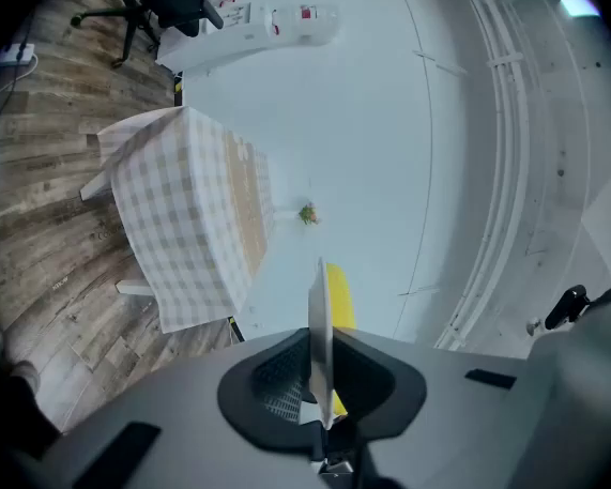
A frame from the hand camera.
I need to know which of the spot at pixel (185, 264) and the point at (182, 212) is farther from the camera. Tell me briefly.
The spot at pixel (185, 264) is the more distant one.
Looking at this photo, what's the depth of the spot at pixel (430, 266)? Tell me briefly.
Around 157 centimeters.
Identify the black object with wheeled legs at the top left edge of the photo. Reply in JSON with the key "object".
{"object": "office chair"}
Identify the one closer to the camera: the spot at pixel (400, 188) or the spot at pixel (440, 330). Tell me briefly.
Closer: the spot at pixel (400, 188)
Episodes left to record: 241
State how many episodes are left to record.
241 episodes
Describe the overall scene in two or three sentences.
A wide, sideways view shows a room with pale walls and a wood-look floor, with a gripper in the foreground. A checked cloth is draped over a piece of furniture, and a small plant or flower arrangement stands out against the pale wall. Part of a wheeled chair is visible at the top left.
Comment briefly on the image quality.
Wide-angle distortion, slightly soft, dark corners
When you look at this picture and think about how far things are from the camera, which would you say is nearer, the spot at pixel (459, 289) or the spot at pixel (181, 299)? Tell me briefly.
The spot at pixel (181, 299), by the look of it.
